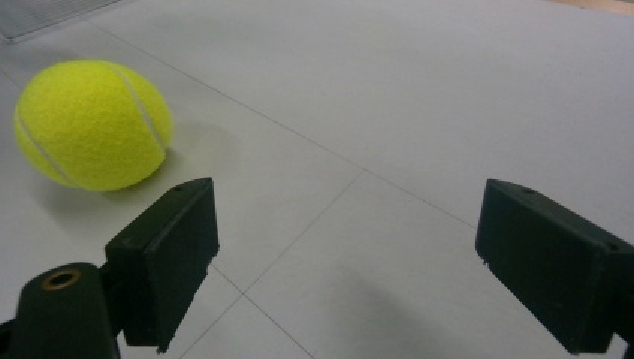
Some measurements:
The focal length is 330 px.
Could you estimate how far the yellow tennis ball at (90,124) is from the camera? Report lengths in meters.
0.143 meters.

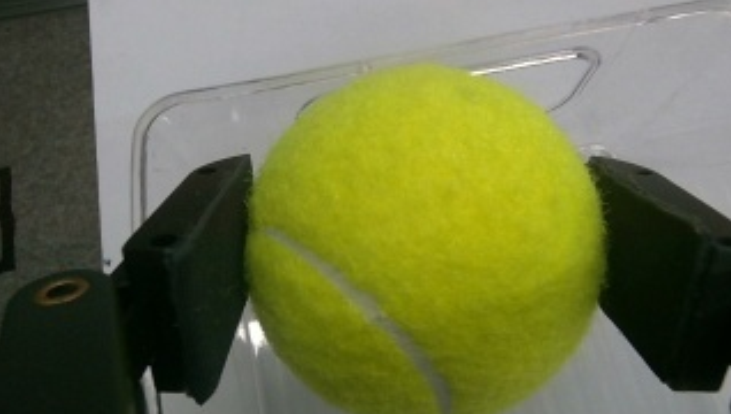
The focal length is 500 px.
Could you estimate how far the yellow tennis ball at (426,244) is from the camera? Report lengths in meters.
0.078 meters.

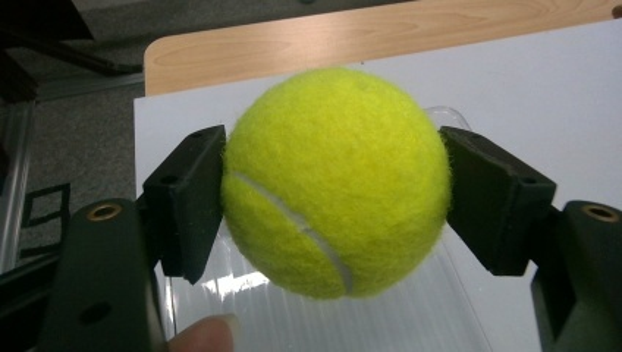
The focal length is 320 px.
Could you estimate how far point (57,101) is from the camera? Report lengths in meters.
1.087 meters.

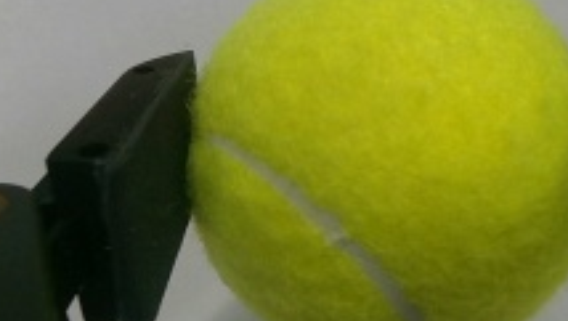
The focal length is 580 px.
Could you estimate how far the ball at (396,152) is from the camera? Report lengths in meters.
0.078 meters.

